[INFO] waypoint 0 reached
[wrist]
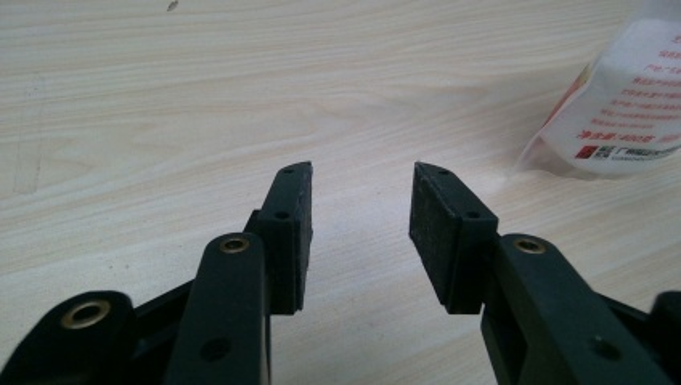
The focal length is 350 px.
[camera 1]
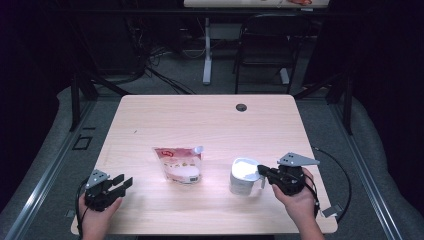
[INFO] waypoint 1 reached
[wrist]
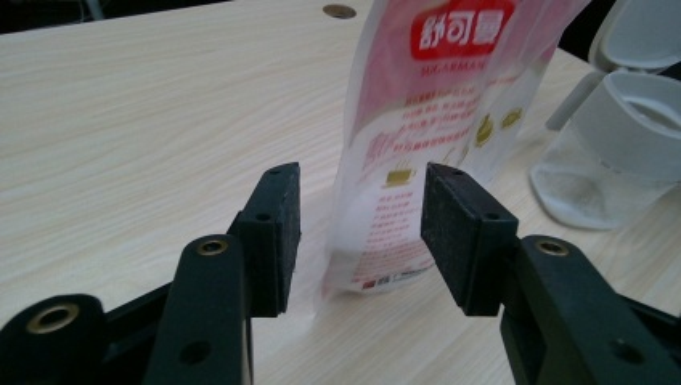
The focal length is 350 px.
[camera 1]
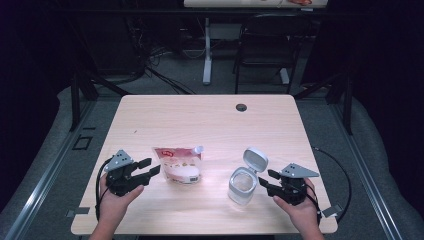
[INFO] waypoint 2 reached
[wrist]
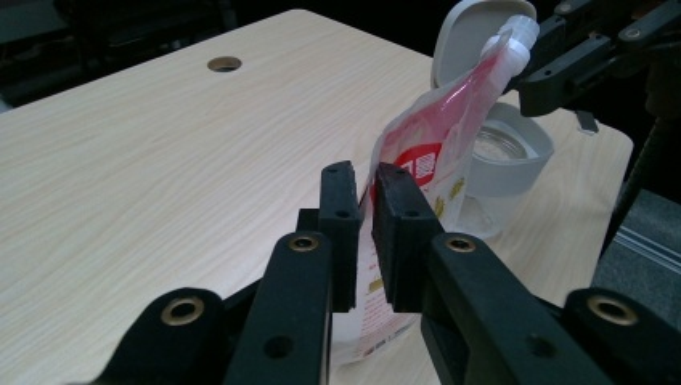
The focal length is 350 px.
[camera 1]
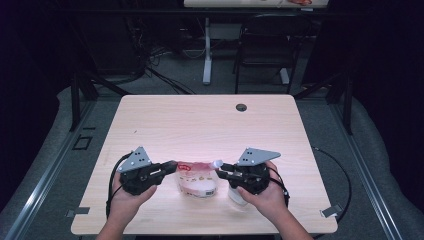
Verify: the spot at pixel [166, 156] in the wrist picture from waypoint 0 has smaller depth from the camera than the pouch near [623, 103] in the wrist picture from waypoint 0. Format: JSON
{"answer": false}
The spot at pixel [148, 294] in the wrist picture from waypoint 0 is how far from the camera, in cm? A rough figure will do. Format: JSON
{"answer_cm": 14}
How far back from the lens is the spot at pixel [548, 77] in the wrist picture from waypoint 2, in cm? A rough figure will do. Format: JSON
{"answer_cm": 15}
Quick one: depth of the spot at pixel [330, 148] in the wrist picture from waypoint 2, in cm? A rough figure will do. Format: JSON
{"answer_cm": 40}
